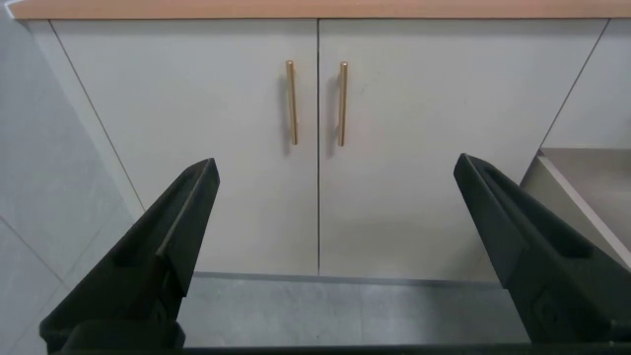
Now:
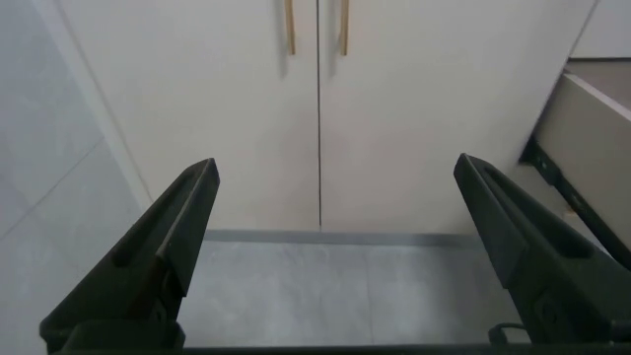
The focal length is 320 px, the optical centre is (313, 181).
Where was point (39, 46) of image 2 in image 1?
[69, 133]
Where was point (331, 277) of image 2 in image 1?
[328, 315]
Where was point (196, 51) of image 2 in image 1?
[208, 135]
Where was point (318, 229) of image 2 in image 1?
[317, 272]
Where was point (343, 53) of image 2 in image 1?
[341, 144]
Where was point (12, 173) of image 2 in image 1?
[47, 250]
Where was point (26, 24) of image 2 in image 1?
[59, 117]
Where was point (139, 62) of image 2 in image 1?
[156, 141]
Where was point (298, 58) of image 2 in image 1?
[300, 144]
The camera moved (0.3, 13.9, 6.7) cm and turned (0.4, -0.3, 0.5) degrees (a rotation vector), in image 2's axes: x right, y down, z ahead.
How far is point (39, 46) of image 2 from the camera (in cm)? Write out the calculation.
Match in image 1: (69, 133)
Lens distortion: too large to triangulate
Depth ≈ 51.1 cm
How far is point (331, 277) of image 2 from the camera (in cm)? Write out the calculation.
Match in image 1: (328, 315)
Lens distortion: small
Corrected for the turn = (328, 315) rotated by (-0.4, 0.3, -0.5) degrees = (331, 318)
Disparity in y = 318 - 277 = 41 px
Pixels from centre = 318 - 181 = 137 px
Depth = (focal length · move down - pixels from centre · move ahead) / disparity = (320 · 13.9 - 137 · 6.7) / 41 = (4448 - 917.9) / 41 = 3530.1 / 41 = 86.1 cm
